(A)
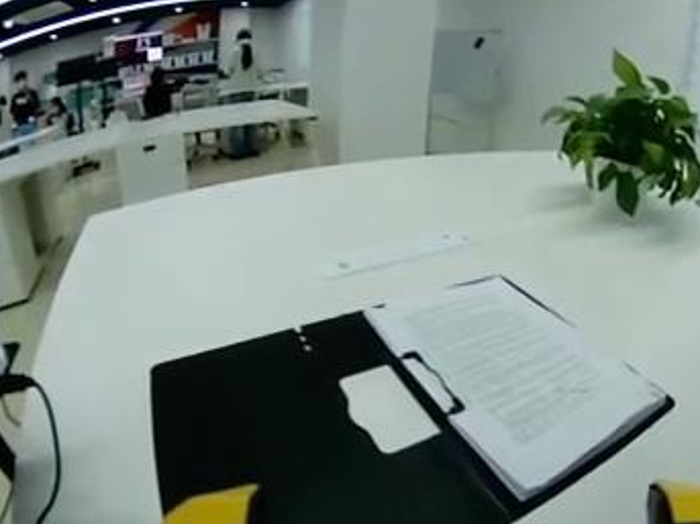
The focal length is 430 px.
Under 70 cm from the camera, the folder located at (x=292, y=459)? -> Yes.
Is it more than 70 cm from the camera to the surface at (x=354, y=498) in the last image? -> No.
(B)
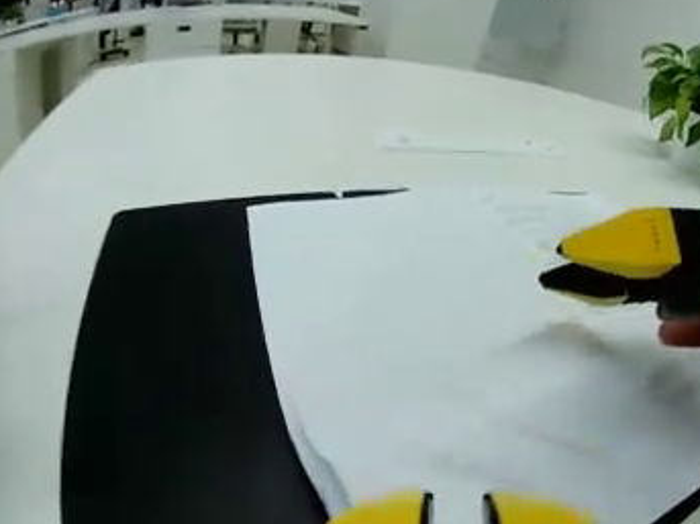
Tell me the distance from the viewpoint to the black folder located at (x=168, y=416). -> 17.5 cm.
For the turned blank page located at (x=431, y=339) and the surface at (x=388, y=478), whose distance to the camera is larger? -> The turned blank page located at (x=431, y=339).
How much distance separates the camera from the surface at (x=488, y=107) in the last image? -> 71.2 cm.
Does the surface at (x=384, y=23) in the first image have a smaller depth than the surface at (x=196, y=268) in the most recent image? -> No.
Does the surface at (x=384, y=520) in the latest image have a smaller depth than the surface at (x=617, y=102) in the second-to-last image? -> Yes.
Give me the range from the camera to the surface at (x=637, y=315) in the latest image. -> 24.7 cm.
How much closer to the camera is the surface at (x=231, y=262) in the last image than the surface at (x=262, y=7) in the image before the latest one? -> 648.0 cm.
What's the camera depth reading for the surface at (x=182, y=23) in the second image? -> 181.7 cm.
